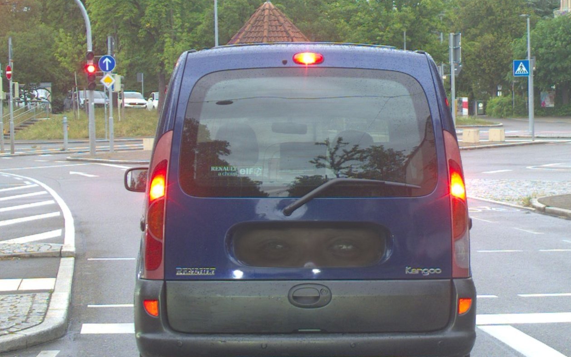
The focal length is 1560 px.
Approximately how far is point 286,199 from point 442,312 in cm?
87

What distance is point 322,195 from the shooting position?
280 inches

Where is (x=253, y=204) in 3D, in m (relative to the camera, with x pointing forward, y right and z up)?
(7.02, -0.14, -0.12)

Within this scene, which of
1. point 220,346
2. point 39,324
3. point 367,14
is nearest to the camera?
point 220,346

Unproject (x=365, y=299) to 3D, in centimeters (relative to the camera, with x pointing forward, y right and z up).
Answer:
(705, 36, -54)

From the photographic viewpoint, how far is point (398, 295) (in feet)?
23.0

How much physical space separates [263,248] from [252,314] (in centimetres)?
30

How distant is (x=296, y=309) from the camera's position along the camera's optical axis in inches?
276

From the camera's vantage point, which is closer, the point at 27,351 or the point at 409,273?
the point at 409,273

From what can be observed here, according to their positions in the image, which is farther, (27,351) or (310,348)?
(27,351)

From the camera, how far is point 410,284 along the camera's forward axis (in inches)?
278

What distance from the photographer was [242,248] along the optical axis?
7057mm

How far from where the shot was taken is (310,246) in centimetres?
703

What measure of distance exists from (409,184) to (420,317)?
0.60 m

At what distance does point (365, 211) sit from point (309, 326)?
573 millimetres

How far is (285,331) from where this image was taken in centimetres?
702

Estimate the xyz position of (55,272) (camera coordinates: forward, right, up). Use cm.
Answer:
(1461, -214, -87)

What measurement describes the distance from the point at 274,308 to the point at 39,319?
411 cm

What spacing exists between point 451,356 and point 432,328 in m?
0.17

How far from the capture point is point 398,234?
706 cm

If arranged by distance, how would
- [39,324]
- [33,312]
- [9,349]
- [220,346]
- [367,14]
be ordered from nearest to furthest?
[220,346]
[9,349]
[39,324]
[33,312]
[367,14]

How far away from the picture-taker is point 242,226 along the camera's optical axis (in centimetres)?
703

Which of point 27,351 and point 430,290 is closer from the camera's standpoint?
point 430,290
